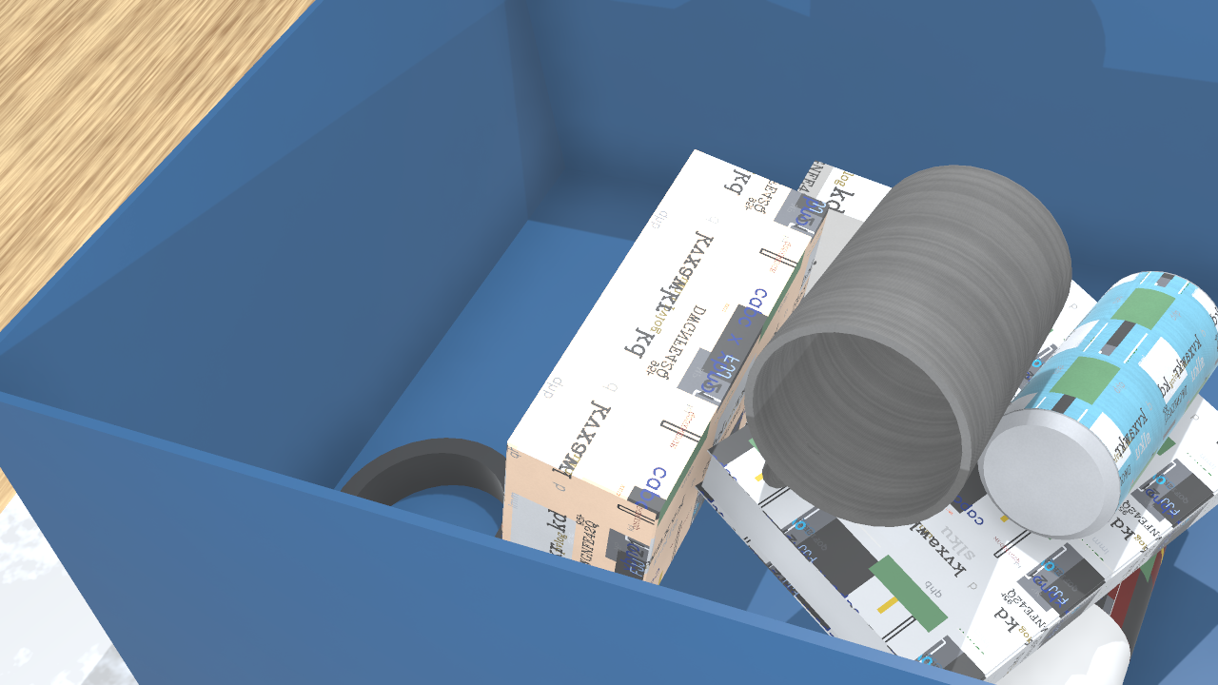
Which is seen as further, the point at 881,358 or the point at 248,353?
the point at 248,353

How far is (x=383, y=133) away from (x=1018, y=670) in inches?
15.24

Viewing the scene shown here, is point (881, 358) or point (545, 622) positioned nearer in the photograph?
point (545, 622)

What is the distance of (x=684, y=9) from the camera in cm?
86.1

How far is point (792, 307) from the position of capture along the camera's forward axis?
2.313ft

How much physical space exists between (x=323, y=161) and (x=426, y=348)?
149mm

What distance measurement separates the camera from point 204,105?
2227 mm

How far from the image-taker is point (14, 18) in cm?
246.8

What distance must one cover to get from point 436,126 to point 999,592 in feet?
1.273

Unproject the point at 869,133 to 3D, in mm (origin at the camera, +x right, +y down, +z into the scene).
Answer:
(133, -107, 865)

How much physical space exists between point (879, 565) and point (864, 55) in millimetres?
314

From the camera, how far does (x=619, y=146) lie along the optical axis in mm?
954

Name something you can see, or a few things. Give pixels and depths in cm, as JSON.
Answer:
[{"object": "mug", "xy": [933, 301], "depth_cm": 53.5}]

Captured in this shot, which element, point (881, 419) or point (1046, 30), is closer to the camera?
point (881, 419)

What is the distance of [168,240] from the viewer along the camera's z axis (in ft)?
2.261

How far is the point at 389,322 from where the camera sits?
851mm

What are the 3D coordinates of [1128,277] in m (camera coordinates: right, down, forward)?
(0.213, -0.027, 0.693)

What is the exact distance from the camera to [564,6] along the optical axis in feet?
2.942
